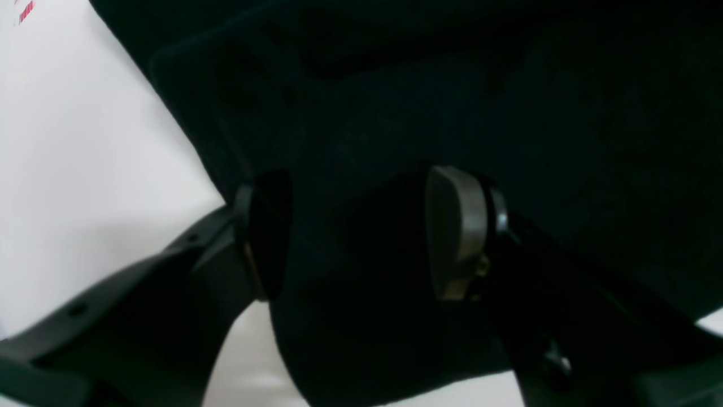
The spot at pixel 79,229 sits 19.4 cm from the camera.
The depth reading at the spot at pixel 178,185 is 16.1 cm.
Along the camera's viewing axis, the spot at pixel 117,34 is 15.8 cm out.
